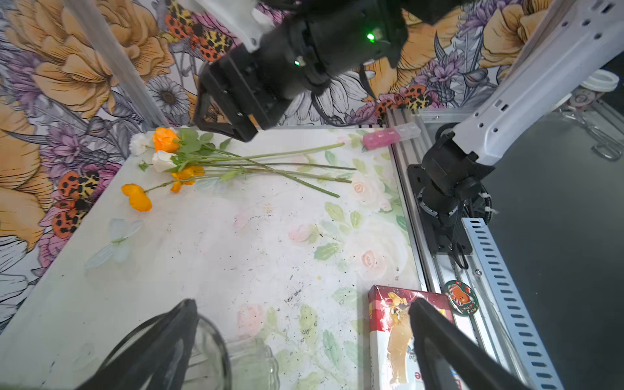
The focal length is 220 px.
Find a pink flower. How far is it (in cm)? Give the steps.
Location: (250, 317)
Edge pixels: (237, 322), (263, 320)
Apparent size = √((263 − 237)² + (322 − 320)²) = 26 px
True size ≈ 4.3 cm
Depth = focal length × true size / apparent size = 220 × 4.3 / 26 = 36.4 cm
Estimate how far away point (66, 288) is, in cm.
40.6
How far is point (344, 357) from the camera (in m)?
0.320
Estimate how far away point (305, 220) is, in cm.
45.5
